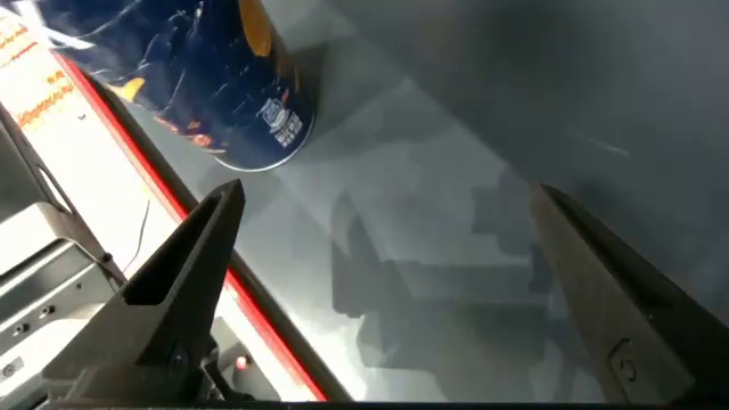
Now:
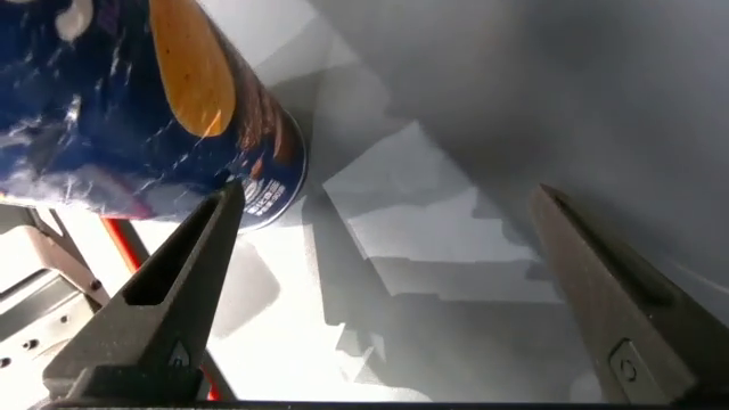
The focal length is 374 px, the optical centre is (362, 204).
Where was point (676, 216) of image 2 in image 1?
[602, 128]
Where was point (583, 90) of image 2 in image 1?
[527, 42]
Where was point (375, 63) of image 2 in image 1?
[365, 33]
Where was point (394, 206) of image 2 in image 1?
[388, 139]
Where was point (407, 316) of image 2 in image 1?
[404, 220]
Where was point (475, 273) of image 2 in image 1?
[456, 183]
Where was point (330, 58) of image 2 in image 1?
[329, 32]
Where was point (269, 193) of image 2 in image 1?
[292, 124]
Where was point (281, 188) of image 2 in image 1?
[300, 124]
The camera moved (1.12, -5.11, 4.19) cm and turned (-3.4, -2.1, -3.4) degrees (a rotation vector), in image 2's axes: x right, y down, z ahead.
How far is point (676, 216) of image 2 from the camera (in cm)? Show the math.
In image 1: (602, 128)
Lens distortion: small
Without the rotation = (602, 128) rotated by (3.4, 2.1, 3.4) degrees = (630, 118)
Shift in y = 118 - 216 = -98 px
Pixels from centre = 118 - 204 = -86 px
Depth = (focal length · move down - pixels from centre · move ahead) / shift = (374 · (-5.11) - (-86) · 4.19) / (-98) = (-1911.14 - (-360.34)) / (-98) = -1550.8 / (-98) = 15.8 cm
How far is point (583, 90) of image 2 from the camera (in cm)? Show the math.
In image 1: (527, 42)
Lens distortion: small
Without the rotation = (527, 42) rotated by (3.4, 2.1, 3.4) degrees = (559, 23)
Shift in y = 23 - 90 = -67 px
Pixels from centre = 23 - 204 = -181 px
Depth = (focal length · move down - pixels from centre · move ahead) / shift = (374 · (-5.11) - (-181) · 4.19) / (-67) = (-1911.14 - (-758.39)) / (-67) = -1152.75 / (-67) = 17.2 cm
